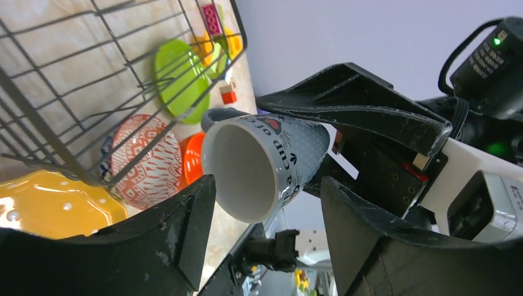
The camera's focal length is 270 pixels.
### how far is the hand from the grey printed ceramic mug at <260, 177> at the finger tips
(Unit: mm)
Close to 25 mm.

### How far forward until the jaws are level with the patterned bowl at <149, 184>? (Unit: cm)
About 11.5 cm, forward only.

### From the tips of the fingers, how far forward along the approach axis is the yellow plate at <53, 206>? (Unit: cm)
It's 4.1 cm.

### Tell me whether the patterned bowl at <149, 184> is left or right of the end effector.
It's left for the patterned bowl at <149, 184>.

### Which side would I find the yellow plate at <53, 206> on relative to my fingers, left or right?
Easy: left.

